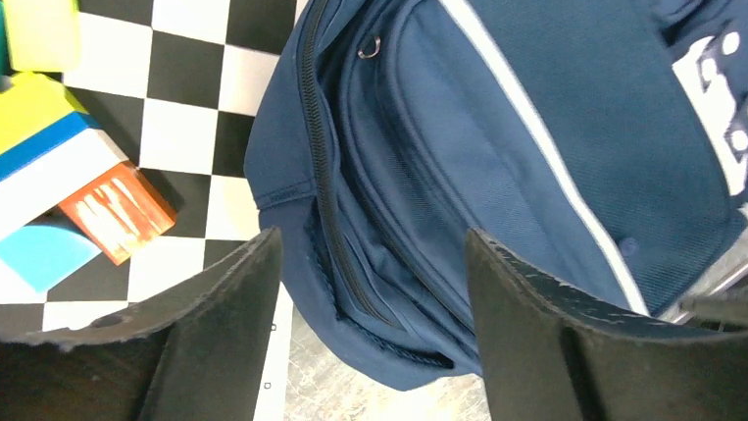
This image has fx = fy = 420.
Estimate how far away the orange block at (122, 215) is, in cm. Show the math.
Physical size ~ 3.6 cm
Edge pixels: (92, 182), (147, 242)
Size in pixels = sqrt((147 - 92)**2 + (242 - 182)**2) = 81 px
Distance = focal length * physical size / size in pixels = 420 * 3.6 / 81 = 18.7 cm
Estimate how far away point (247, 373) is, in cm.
10.7
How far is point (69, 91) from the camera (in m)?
0.21
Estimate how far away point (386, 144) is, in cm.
20.2
